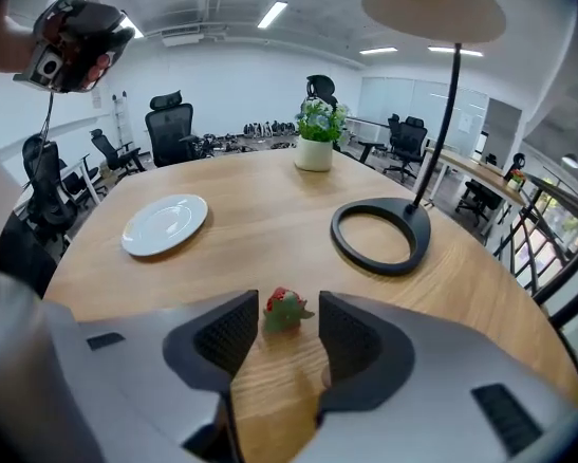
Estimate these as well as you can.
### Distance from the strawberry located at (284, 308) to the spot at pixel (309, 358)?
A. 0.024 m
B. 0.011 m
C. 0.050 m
C

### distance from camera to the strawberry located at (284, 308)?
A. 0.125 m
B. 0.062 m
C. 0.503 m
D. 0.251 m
A

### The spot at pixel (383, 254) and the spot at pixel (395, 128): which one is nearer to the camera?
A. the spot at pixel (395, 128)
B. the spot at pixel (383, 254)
B

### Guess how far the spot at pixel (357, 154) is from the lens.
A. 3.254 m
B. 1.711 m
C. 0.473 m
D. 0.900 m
A

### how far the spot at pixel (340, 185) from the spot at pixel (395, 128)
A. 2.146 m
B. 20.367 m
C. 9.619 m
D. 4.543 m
D

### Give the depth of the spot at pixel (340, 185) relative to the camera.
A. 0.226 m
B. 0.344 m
B

